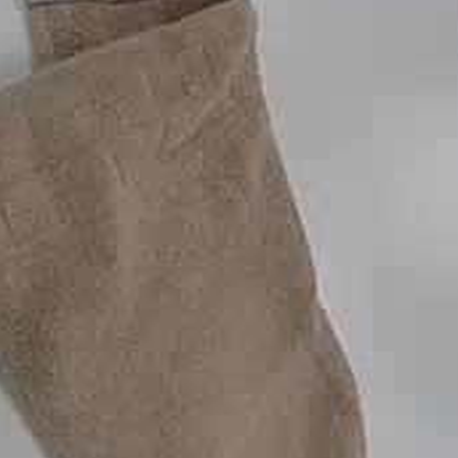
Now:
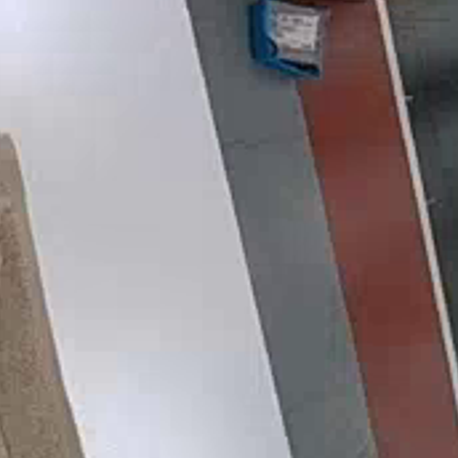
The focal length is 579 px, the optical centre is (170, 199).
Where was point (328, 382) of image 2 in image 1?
hidden
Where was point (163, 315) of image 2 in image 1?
[434, 109]
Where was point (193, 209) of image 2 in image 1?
[450, 29]
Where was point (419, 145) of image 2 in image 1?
out of view
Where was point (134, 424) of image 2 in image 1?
[420, 185]
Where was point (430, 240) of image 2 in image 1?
out of view
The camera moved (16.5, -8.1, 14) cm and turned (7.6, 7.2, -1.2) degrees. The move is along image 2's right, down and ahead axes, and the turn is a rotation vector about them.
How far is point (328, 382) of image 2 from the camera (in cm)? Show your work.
Match in image 1: hidden, so can't triangulate
Depth ≈ 201.1 cm
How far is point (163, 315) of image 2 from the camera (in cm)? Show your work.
Match in image 1: (434, 109)
Lens distortion: small
Corrected for the turn = (434, 109) rotated by (-7.6, -7.2, 1.2) degrees = (349, 193)
Disparity in x = 349 - 163 = 186 px
Pixels from centre = 349 - 170 = 179 px
Depth = (focal length · move right - pixels from centre · move ahead) / disparity = (579 · 16.5 - 179 · 14) / 186 = (9553.5 - 2506) / 186 = 7047.5 / 186 = 37.9 cm
